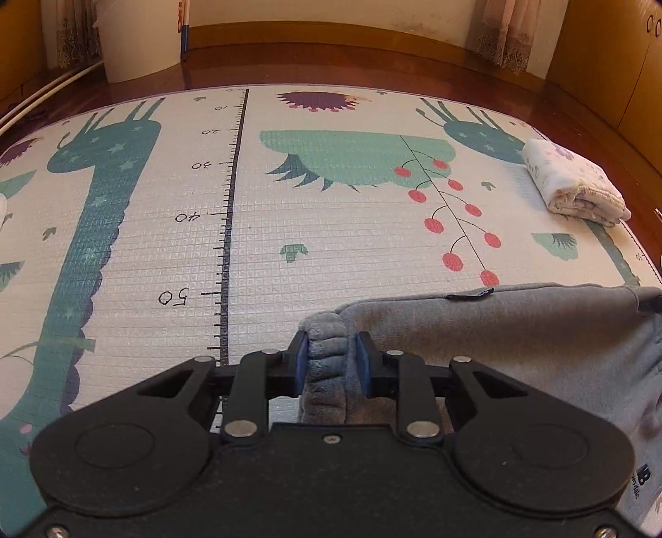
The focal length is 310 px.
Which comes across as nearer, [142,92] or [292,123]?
[292,123]

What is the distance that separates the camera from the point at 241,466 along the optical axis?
4.8 centimetres

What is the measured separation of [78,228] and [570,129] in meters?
1.496

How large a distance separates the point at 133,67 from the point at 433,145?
903mm

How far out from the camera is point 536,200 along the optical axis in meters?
0.413

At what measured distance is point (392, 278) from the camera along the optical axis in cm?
27.8

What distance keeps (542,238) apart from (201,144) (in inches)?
19.64

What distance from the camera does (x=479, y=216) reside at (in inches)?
14.07

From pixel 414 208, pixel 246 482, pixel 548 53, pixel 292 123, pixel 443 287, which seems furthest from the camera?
pixel 548 53

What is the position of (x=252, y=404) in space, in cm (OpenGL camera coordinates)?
(-1.9, -3.3, -6.7)

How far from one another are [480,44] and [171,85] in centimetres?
124.0

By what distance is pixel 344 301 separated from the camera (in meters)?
0.256

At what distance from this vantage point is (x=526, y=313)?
7.38 inches

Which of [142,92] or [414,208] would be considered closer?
[414,208]

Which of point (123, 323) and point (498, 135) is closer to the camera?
point (123, 323)

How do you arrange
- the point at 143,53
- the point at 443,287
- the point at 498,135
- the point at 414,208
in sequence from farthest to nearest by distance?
1. the point at 143,53
2. the point at 498,135
3. the point at 414,208
4. the point at 443,287

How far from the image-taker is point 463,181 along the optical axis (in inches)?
15.94

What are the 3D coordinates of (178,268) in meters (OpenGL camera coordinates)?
(-0.142, -0.001, -0.257)

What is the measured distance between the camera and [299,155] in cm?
39.2

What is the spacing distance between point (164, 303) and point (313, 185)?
0.210 metres

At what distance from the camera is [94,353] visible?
0.191 meters

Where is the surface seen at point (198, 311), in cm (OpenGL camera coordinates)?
(-11.0, -3.6, -23.4)

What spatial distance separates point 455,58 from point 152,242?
142.5 centimetres
